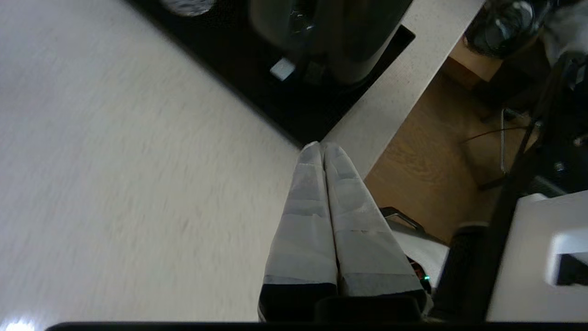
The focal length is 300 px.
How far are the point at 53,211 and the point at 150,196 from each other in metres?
0.087

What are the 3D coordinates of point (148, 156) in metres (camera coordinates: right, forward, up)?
(-0.157, 0.321, 0.009)

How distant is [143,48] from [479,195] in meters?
1.475

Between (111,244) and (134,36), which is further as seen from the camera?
(134,36)

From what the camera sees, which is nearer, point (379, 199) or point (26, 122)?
point (26, 122)

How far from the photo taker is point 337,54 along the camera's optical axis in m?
0.306

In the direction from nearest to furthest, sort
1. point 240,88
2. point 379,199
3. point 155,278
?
point 155,278
point 240,88
point 379,199

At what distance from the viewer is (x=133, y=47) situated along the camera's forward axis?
364 mm

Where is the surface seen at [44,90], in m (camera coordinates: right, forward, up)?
(-0.272, 0.323, 0.082)

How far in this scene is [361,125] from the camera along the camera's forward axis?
39.2 centimetres

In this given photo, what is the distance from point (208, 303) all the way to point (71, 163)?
0.198 m

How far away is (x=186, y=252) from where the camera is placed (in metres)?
0.295

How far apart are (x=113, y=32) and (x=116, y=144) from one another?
153mm

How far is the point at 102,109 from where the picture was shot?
328 millimetres

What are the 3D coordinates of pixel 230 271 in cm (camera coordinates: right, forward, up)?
(-6.3, 29.7, -10.6)

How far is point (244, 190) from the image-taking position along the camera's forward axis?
333mm

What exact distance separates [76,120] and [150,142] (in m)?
0.080

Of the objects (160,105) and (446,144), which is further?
(446,144)

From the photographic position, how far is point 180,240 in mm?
298

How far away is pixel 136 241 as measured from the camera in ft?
0.948

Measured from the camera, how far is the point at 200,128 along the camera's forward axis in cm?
34.8

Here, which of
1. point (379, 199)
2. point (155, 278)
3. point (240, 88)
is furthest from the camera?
point (379, 199)

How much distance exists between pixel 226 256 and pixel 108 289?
10.8 cm
